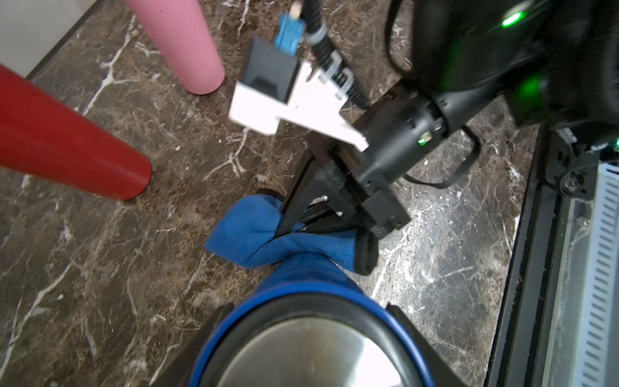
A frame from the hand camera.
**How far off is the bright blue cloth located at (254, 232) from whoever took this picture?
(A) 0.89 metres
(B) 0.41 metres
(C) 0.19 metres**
C

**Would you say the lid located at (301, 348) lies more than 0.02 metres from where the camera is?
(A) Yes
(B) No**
A

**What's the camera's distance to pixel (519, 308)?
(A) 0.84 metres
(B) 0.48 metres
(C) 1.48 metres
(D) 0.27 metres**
D

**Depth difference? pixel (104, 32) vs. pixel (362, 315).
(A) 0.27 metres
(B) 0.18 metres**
A

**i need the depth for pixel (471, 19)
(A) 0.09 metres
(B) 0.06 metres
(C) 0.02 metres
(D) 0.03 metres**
A

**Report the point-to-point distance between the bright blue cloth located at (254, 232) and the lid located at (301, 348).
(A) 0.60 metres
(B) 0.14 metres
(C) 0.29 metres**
B

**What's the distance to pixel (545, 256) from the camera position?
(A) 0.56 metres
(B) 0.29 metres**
B

